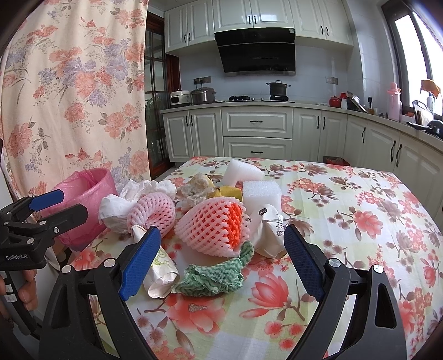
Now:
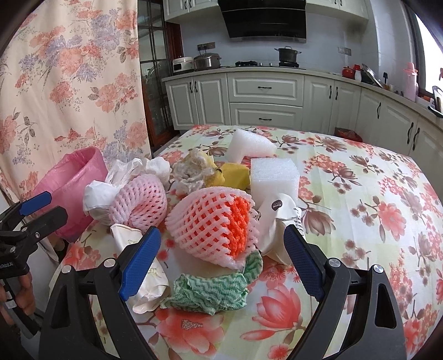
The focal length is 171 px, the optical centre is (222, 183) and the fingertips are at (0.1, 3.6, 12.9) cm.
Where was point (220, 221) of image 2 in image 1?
[221, 218]
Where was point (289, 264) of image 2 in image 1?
[276, 258]
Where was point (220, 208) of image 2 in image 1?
[221, 209]
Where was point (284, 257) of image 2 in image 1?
[271, 251]
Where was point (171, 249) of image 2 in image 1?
[179, 251]
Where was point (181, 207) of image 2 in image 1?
[189, 214]
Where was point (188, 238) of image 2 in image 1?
[196, 234]
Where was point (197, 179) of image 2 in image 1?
[201, 195]
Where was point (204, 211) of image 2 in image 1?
[209, 212]
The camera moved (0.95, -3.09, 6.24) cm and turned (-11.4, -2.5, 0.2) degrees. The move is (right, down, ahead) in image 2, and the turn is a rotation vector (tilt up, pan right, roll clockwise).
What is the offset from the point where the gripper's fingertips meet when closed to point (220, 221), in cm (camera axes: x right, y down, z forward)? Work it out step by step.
Same point in image 1: (221, 218)
Lens distortion: small
Without the rotation = (221, 218) rotated by (11.4, 2.5, -0.2) degrees = (228, 183)
Shift in y = 183 − 221 = -38 px
Pixels from centre = 183 − 183 = 0 px
Depth = (focal length × move down − pixels from centre × move ahead) / shift = (171 × (-3.09) − 0 × 6.24) / (-38) = (-528.39 − 0) / (-38) = -528.39 / (-38) = 13.9 cm
Right of the camera = (x − centre x) × depth / focal length = (220 − 222) × 13.9 / 171 = -0.2 cm
Down from the camera = (y − centre y) × depth / focal length = (221 − 183) × 13.9 / 171 = 3.1 cm
From the fingertips = (right, down, depth) − fingertips = (-0.2, 3.1, 13.9) − (0.1, 3.6, 12.9) = (-0.3, -0.5, 1.0) cm
Would the fingertips close on that exact spot? maybe
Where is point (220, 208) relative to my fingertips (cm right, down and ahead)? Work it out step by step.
Same point in image 1: (221, 209)
Lens distortion: small
Without the rotation = (221, 209) rotated by (11.4, 2.5, -0.2) degrees = (228, 175)
Shift in y = 175 − 208 = -33 px
Pixels from centre = 175 − 183 = -8 px
Depth = (focal length × move down − pixels from centre × move ahead) / shift = (171 × (-3.09) − (-8) × 6.24) / (-33) = (-528.39 − (-49.92)) / (-33) = -478.47 / (-33) = 14.5 cm
Right of the camera = (x − centre x) × depth / focal length = (220 − 222) × 14.5 / 171 = -0.2 cm
Down from the camera = (y − centre y) × depth / focal length = (208 − 183) × 14.5 / 171 = 2.1 cm
From the fingertips = (right, down, depth) − fingertips = (-0.2, 2.1, 14.5) − (0.1, 3.6, 12.9) = (-0.3, -1.5, 1.6) cm
Would the fingertips close on that exact spot? no
